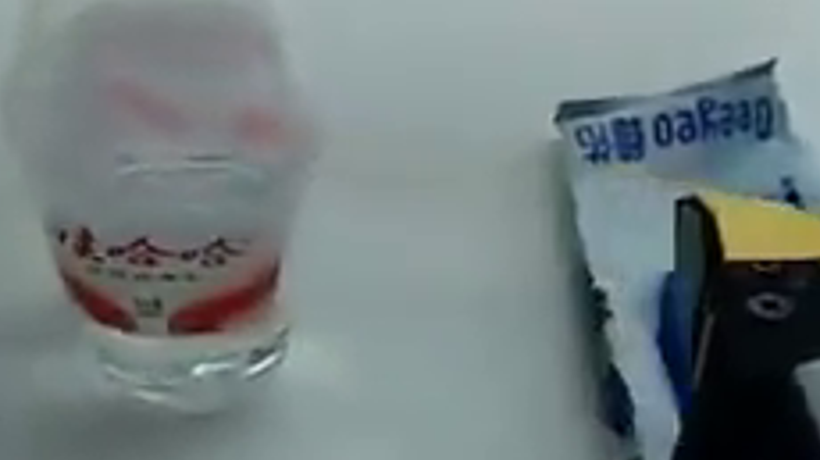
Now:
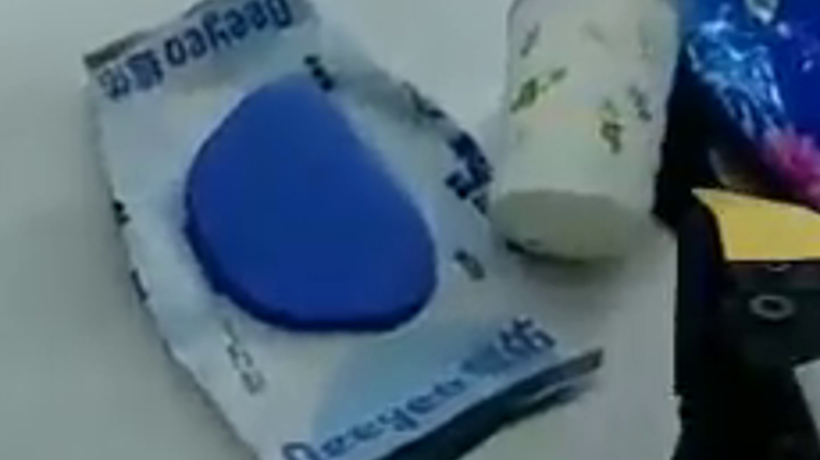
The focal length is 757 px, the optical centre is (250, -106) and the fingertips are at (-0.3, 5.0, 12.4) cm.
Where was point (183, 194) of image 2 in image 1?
[660, 293]
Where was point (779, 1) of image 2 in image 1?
out of view
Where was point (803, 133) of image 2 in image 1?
out of view
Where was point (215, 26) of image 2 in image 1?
[708, 115]
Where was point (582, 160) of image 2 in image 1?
out of view
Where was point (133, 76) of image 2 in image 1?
[615, 143]
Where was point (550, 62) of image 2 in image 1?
out of view
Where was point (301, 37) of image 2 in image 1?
[777, 153]
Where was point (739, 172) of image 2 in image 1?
out of view
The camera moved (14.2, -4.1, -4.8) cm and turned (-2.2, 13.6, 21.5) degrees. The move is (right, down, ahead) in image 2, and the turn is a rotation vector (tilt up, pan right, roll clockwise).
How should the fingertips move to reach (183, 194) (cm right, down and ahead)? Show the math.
Same point in image 1: (660, 293)
Lens distortion: too large to triangulate
Depth ≈ 26.7 cm
Right of the camera ≈ -2.5 cm
Down from the camera ≈ 11.2 cm
From the fingertips = (right, down, depth) - fingertips = (-2.5, 11.2, 26.7) - (-0.3, 5.0, 12.4) = (-2.2, 6.2, 14.3) cm
If I closed now, would that point be between the fingertips? no
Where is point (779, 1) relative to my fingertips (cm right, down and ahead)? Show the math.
Same point in image 1: out of view, so can't triangulate
Depth ≈ 24.3 cm
Right of the camera ≈ 20.8 cm
Down from the camera ≈ 4.2 cm
From the fingertips = (right, down, depth) - fingertips = (20.8, 4.2, 24.3) - (-0.3, 5.0, 12.4) = (21.1, -0.8, 11.9) cm
If I closed now, would that point be between the fingertips? no
